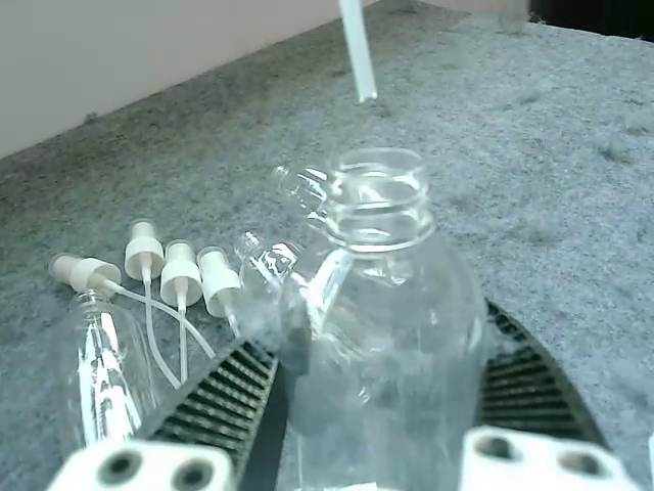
The surface at (608, 93) and the surface at (120, 146): distance (centimetres)? Return JSON.
=> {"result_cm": 44.0}
How far into the scene is the surface at (456, 193), counting from the camera (centimetres)? Return JSON.
=> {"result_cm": 32.4}
Of the surface at (120, 146) and the surface at (637, 205), which lies nearer to the camera? Return JSON.
=> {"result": "surface at (637, 205)"}
Is the surface at (648, 265) further away from the camera than the surface at (299, 134)? Return JSON.
=> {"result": false}
The surface at (53, 192) — depth (centimetres)? Return JSON.
=> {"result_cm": 36.1}
